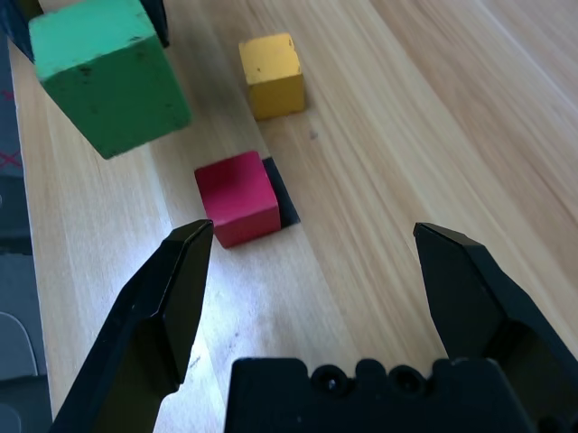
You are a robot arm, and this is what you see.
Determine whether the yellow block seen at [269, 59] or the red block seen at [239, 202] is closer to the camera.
red block
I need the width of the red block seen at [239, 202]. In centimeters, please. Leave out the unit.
4.0
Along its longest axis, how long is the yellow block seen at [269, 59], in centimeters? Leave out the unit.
5.4
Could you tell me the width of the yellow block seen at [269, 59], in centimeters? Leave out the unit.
3.7
